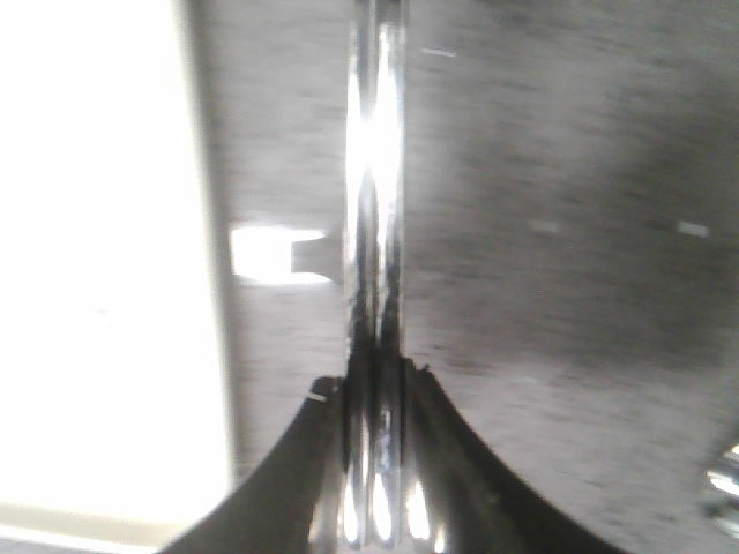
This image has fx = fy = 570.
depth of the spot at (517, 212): 16.1 cm.
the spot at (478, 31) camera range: 15.1 cm.
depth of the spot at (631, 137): 15.3 cm.
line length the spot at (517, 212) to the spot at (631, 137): 3.5 cm.
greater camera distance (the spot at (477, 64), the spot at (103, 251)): The spot at (103, 251).
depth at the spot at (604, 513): 17.9 cm.
